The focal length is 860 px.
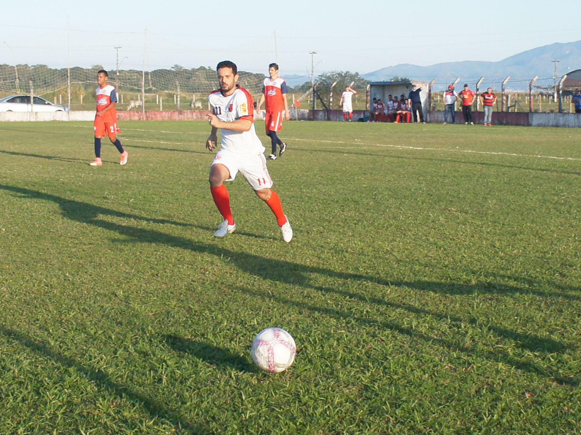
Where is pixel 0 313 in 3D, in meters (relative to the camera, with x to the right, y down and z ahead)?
(-1.94, 0.64, 6.24)

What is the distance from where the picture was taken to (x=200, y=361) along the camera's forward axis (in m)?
4.99

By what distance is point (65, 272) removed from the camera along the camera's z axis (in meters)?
7.58

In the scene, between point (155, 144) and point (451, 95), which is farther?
point (451, 95)

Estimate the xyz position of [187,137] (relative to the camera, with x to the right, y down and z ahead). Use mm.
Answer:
(-3388, -2728, 29416)

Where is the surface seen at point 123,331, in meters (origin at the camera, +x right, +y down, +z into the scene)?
(-1.03, 0.71, 5.65)

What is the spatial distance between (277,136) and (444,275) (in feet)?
42.6

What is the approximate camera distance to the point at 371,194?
40.0ft

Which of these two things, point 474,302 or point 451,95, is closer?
point 474,302

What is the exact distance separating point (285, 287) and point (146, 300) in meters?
1.03

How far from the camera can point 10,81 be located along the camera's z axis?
5265 centimetres

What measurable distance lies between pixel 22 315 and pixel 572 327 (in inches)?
144

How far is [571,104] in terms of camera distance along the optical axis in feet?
151

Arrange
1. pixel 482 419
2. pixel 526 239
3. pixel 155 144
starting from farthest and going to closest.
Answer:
1. pixel 155 144
2. pixel 526 239
3. pixel 482 419

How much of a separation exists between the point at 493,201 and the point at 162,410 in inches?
309

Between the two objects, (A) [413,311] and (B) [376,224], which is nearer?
(A) [413,311]

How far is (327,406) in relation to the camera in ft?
13.8

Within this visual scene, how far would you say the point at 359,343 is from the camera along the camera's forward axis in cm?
518

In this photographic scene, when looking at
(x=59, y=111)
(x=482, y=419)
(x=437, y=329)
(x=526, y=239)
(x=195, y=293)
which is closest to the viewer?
(x=482, y=419)

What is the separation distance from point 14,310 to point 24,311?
8cm

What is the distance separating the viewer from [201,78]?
62.8m

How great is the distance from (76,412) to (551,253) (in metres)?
4.77

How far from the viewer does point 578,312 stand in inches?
222
